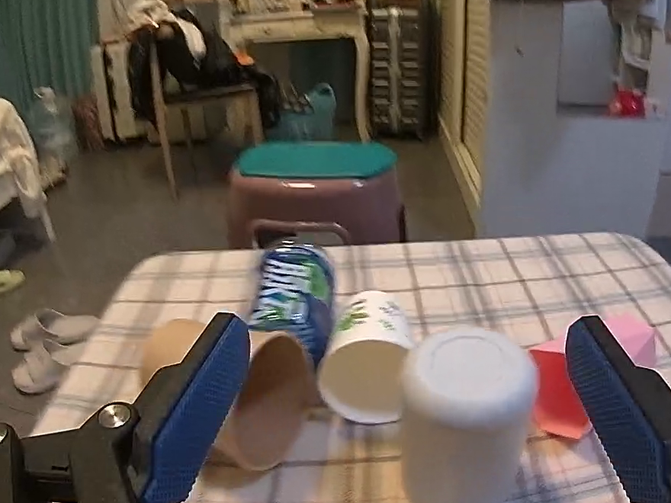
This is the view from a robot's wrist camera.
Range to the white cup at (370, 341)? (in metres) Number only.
0.275
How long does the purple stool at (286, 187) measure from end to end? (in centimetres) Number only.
32.2
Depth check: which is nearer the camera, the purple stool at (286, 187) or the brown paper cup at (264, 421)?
brown paper cup
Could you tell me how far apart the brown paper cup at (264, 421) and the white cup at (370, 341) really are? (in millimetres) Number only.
101
